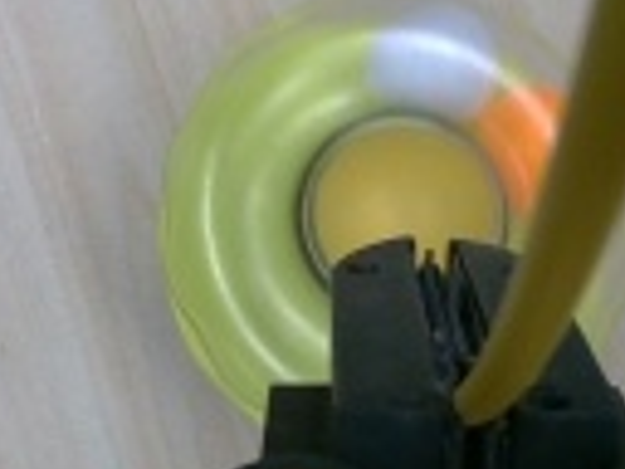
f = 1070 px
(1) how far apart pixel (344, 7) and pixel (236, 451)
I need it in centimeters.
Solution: about 10.3 cm
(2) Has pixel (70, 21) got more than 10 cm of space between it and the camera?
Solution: yes
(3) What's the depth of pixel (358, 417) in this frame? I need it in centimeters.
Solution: about 8.4 cm
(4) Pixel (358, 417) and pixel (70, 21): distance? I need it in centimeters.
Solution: about 17.8 cm
